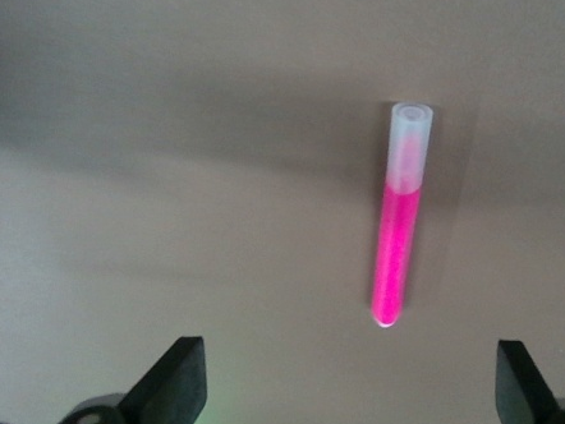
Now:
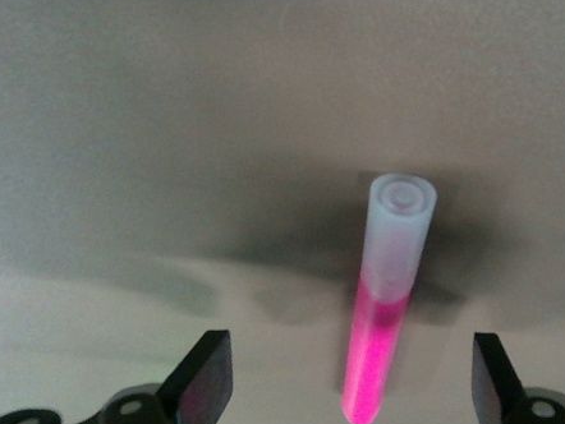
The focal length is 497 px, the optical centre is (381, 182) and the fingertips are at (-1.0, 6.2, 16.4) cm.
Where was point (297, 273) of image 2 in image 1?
[316, 174]
